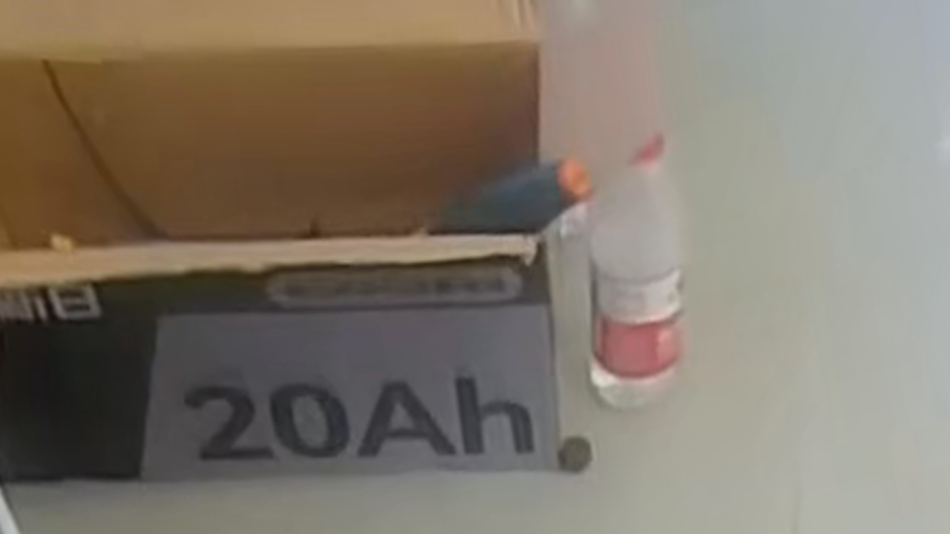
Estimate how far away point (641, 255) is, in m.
1.020
